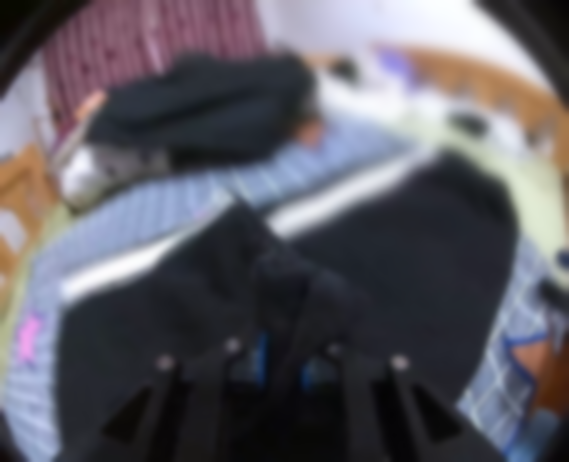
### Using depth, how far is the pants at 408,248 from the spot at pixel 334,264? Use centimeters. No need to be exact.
8 cm

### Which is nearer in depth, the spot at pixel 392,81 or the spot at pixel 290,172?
the spot at pixel 290,172

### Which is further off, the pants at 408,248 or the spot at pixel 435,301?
the pants at 408,248

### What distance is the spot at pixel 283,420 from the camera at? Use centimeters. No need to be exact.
9 cm

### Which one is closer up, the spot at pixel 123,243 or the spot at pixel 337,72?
the spot at pixel 123,243

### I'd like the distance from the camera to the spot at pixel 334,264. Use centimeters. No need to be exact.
19 cm

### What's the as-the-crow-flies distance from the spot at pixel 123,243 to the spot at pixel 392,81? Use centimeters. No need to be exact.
108 cm

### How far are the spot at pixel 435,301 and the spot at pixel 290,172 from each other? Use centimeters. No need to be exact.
28 cm

